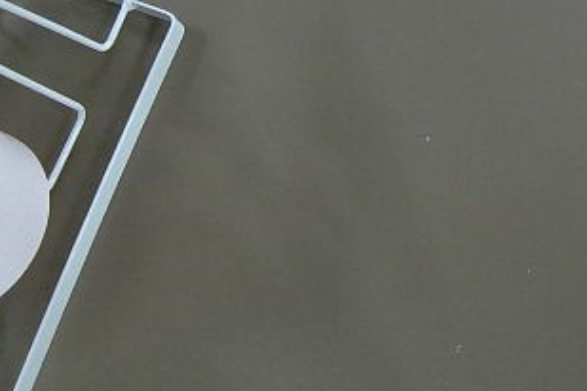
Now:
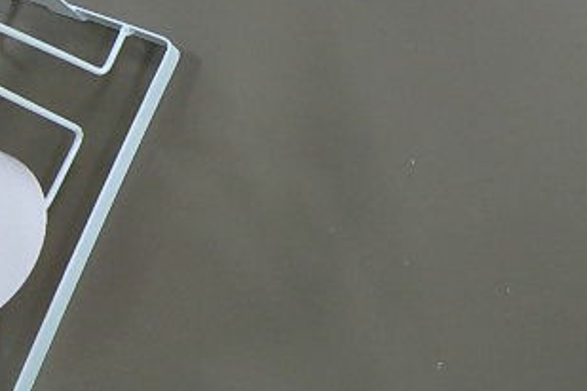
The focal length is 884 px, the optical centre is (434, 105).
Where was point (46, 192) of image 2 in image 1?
[48, 174]
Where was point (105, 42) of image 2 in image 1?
[106, 17]
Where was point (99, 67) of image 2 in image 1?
[101, 43]
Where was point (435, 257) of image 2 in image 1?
[453, 237]
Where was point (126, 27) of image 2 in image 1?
[128, 2]
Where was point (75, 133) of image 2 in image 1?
[77, 113]
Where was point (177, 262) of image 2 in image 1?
[185, 245]
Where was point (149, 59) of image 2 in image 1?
[152, 35]
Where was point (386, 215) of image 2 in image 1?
[401, 194]
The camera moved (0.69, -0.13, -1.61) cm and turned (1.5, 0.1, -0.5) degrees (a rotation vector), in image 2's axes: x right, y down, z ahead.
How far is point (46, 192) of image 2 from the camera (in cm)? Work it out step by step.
Match in image 1: (48, 174)
Lens distortion: small
With the camera's turn undone = (48, 174) rotated by (-1.5, -0.1, 0.5) degrees = (45, 194)
Disparity in y = 194 - 192 = 2 px, too small to triangulate
Depth ≈ 43.8 cm
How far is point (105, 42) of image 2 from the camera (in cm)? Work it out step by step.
Match in image 1: (106, 17)
Lens distortion: small
With the camera's turn undone = (106, 17) rotated by (-1.5, -0.1, 0.5) degrees = (106, 37)
Disparity in y = 37 - 42 = -5 px, too small to triangulate
Depth ≈ 45.8 cm
